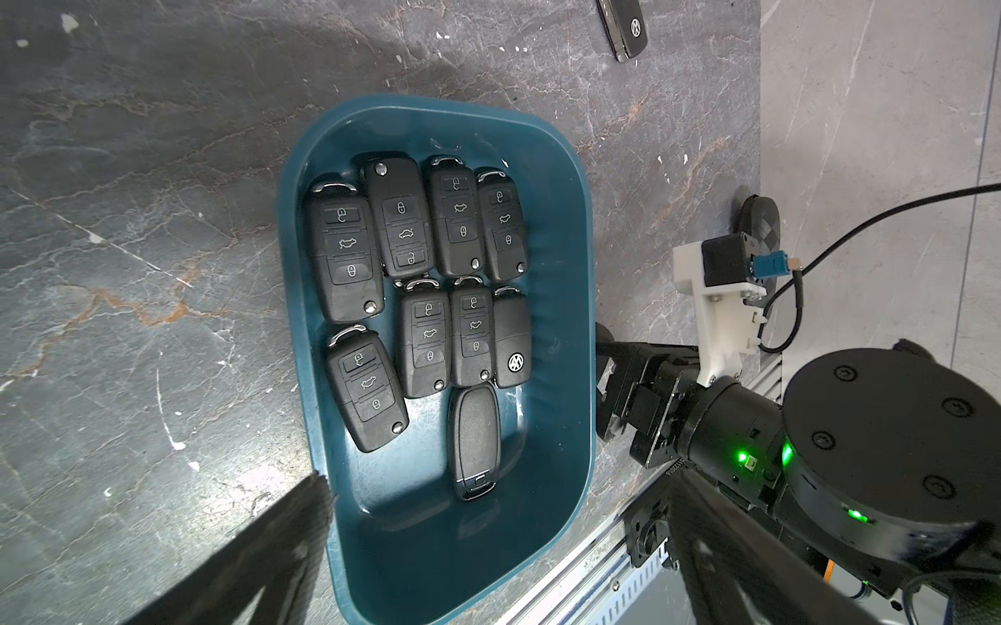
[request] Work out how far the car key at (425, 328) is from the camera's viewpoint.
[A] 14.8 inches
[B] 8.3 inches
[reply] B
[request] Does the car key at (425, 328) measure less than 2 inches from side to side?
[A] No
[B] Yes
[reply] B
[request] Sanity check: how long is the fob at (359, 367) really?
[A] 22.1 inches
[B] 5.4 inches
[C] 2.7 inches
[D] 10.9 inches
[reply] C
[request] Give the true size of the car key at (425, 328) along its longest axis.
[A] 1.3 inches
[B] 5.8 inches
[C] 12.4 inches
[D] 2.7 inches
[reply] D
